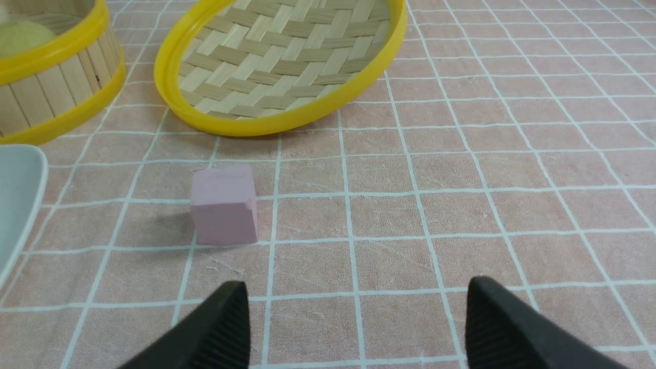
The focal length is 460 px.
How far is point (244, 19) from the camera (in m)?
0.445
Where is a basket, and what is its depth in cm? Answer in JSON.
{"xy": [265, 62], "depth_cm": 41.4}
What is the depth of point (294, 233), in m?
0.287
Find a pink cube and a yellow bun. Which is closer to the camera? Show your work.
Pink cube: at (224, 199), depth ≈ 26.1 cm
Yellow bun: at (26, 35), depth ≈ 35.5 cm
Comparison: 26.1 < 35.5
Closer to the camera: pink cube
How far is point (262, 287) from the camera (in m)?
0.258
